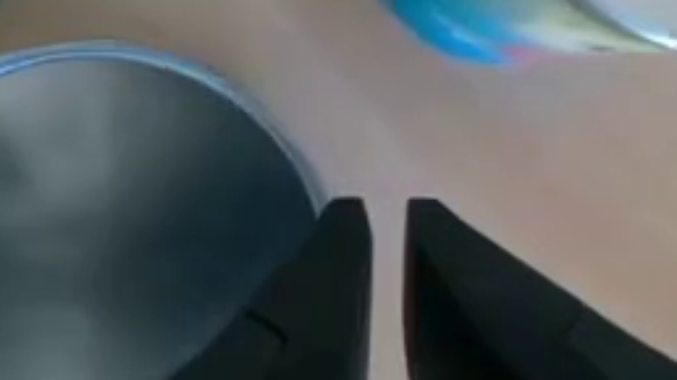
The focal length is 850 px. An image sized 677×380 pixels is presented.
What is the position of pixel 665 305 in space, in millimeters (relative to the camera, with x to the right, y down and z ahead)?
(85, 29, 232)

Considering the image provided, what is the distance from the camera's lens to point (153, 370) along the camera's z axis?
125mm

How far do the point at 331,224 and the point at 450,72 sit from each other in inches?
4.91

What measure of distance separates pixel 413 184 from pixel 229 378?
15.8 centimetres

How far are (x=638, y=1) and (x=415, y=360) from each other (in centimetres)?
6.0

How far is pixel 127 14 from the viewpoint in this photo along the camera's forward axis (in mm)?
201

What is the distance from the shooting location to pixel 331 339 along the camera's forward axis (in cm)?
7.2

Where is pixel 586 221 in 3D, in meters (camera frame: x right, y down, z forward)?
(0.063, 0.008, 0.226)

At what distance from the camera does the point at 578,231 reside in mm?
226

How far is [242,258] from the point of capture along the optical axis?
125mm

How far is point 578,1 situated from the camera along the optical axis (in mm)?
122

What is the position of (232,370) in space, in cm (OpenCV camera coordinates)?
(-0.8, 1.3, 6.6)

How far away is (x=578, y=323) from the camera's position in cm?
7.6

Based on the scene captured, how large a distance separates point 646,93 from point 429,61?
5.7 centimetres

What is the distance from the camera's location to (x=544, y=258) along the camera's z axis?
0.226m

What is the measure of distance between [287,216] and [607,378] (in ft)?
0.215

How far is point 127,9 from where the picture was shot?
20.1 cm
